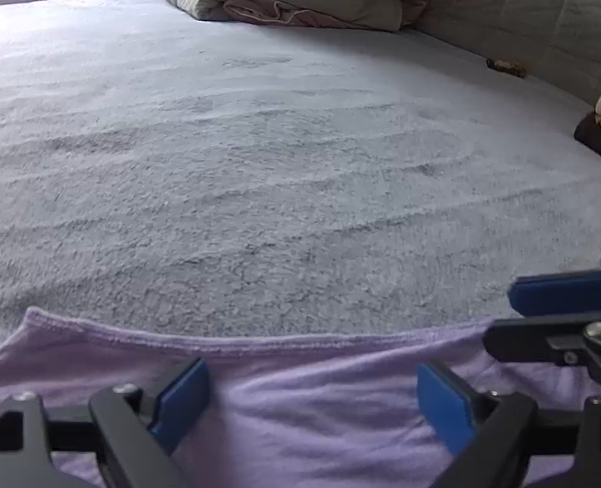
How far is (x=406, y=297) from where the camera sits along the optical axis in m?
0.212

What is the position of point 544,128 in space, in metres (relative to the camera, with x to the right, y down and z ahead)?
(0.308, -0.148, 0.519)

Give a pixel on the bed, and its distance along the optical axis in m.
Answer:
(205, 143), 0.328 m

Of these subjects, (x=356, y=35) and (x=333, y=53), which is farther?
(x=356, y=35)

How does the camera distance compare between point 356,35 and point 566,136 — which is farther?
point 356,35

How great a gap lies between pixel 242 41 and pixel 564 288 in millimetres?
635

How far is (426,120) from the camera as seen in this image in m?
0.450

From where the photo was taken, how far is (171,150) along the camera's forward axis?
1.019ft

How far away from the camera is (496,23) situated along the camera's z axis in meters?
0.892

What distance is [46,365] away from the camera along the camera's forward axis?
0.137 m

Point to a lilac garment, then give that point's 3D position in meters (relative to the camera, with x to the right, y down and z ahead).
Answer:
(317, 391), at (0.006, 0.050, 0.153)

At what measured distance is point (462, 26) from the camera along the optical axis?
964 millimetres

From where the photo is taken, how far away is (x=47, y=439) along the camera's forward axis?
0.074 metres

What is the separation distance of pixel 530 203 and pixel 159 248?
270mm

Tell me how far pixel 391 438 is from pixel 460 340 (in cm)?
6.0

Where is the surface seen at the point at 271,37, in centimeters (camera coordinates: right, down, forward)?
(-5.1, -34.8, 72.9)

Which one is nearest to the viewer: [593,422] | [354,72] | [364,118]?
[593,422]

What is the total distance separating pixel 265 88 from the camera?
0.457 meters

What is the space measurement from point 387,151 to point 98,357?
0.925 feet
